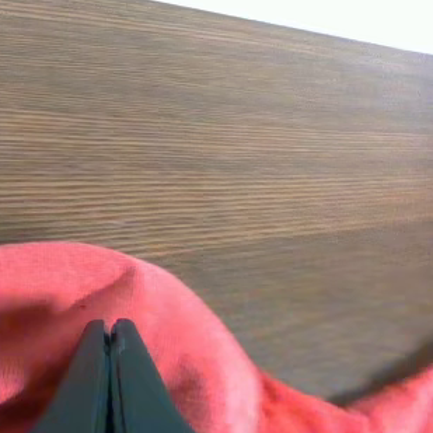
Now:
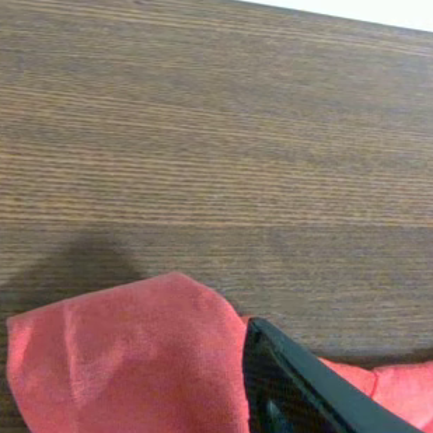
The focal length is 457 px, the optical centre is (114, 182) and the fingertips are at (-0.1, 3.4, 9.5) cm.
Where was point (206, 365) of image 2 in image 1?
out of view
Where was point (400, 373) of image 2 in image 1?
[369, 407]
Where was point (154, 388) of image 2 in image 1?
out of view
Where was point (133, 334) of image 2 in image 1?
out of view
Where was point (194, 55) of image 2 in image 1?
[71, 52]
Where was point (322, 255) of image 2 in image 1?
[253, 280]
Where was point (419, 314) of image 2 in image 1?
[363, 333]
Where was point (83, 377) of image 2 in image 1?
out of view
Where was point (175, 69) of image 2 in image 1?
[49, 68]
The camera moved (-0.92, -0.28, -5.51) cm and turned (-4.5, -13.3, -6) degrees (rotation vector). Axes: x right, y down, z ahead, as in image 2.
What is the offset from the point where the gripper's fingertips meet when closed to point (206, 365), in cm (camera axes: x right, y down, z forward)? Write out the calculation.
Same point in image 1: out of view, so can't triangulate
Depth ≈ 14.9 cm
Right of the camera = (x − centre x) × depth / focal length = (206 − 114) × 14.9 / 457 = 3.0 cm
Down from the camera = (y − centre y) × depth / focal length = (365 − 182) × 14.9 / 457 = 6.0 cm
Offset = (right, down, depth) − fingertips = (3.0, 6.0, 14.9) − (-0.1, 3.4, 9.5) = (3.1, 2.6, 5.4) cm
If I closed now, would that point be between the fingertips? no
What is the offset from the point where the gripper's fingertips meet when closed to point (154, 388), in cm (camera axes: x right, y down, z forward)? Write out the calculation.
Same point in image 1: out of view, so can't triangulate
Depth ≈ 14.9 cm
Right of the camera = (x − centre x) × depth / focal length = (154 − 114) × 14.9 / 457 = 1.3 cm
Down from the camera = (y − centre y) × depth / focal length = (388 − 182) × 14.9 / 457 = 6.7 cm
Offset = (right, down, depth) − fingertips = (1.3, 6.7, 14.9) − (-0.1, 3.4, 9.5) = (1.4, 3.3, 5.4) cm
If I closed now, would that point be between the fingertips? no
